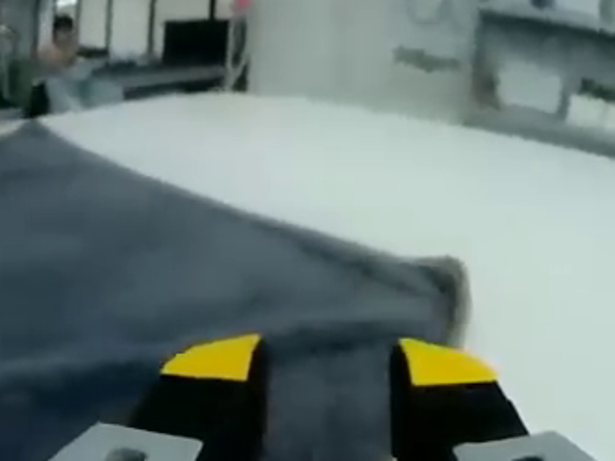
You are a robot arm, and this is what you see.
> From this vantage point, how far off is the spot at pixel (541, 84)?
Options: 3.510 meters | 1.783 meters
1.783 meters
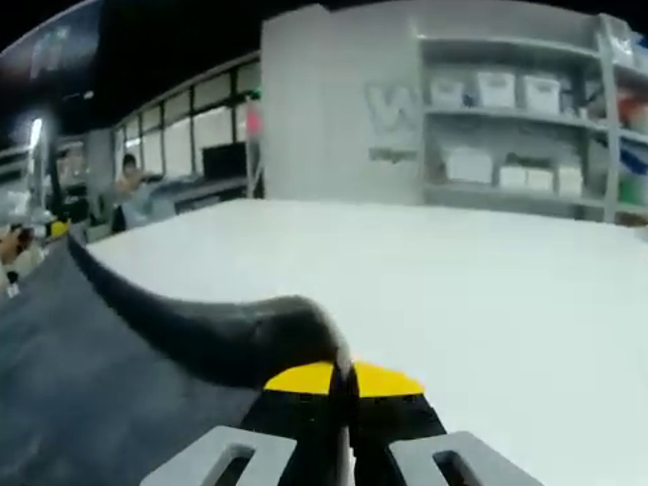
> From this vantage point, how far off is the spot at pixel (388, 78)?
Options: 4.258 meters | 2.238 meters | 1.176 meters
2.238 meters
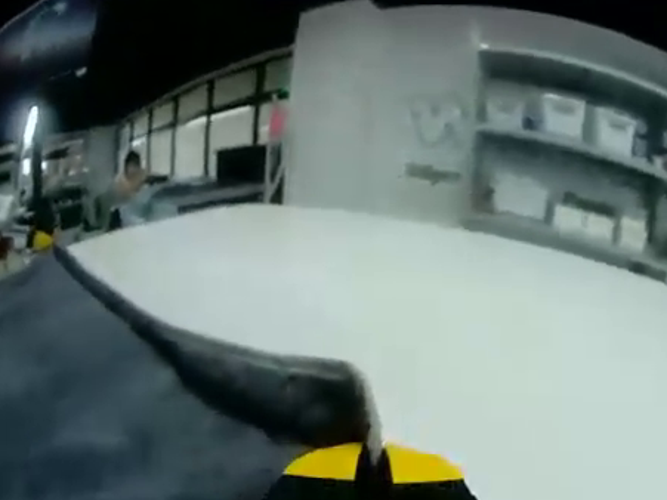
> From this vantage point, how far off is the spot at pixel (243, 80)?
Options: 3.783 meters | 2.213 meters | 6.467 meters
3.783 meters
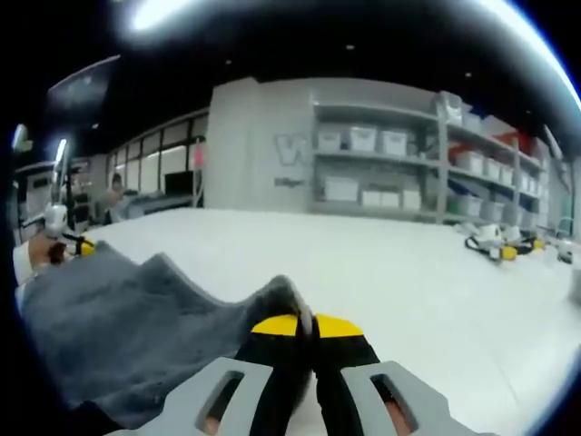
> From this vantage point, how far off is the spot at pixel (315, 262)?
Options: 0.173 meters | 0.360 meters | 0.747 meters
0.360 meters
